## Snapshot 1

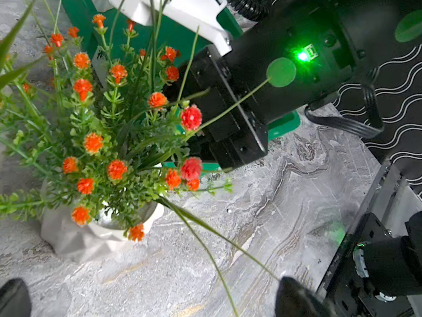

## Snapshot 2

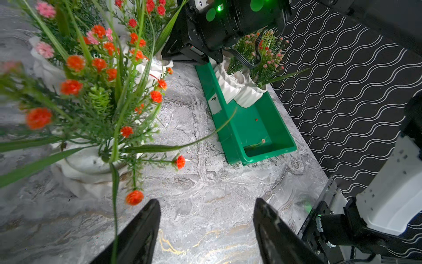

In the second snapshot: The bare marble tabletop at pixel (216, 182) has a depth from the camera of 30.1 cm.
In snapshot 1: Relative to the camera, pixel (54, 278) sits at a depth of 22.0 cm.
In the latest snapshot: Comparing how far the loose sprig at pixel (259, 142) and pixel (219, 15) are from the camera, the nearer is pixel (219, 15).
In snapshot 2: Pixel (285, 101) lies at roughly 74.0 cm from the camera.
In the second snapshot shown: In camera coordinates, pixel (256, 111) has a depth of 52.0 cm.
